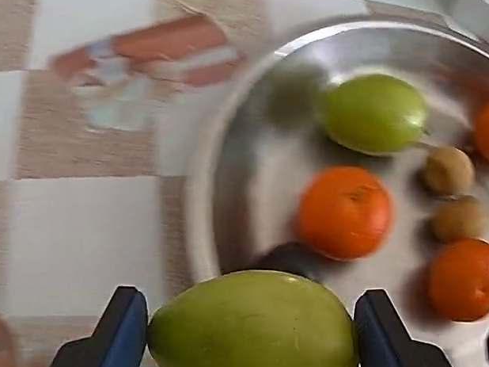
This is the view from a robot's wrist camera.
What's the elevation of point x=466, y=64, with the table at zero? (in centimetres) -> 2.3
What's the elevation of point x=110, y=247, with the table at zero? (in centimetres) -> 0.0
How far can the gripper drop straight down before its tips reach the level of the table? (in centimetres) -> 6.6
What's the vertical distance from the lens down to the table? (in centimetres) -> 19.5
